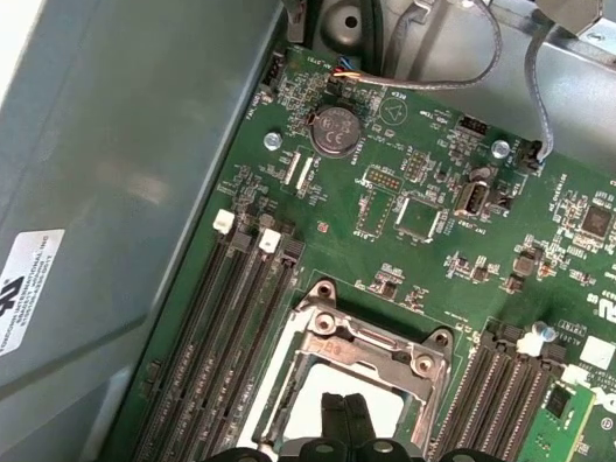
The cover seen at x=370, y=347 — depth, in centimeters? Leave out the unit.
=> 19.9
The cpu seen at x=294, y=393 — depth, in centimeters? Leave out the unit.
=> 20.0
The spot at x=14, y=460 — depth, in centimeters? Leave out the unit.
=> 14.2
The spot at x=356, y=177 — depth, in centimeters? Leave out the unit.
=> 20.4
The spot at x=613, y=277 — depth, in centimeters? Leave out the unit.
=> 20.0
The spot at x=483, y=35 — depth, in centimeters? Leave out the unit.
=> 21.7
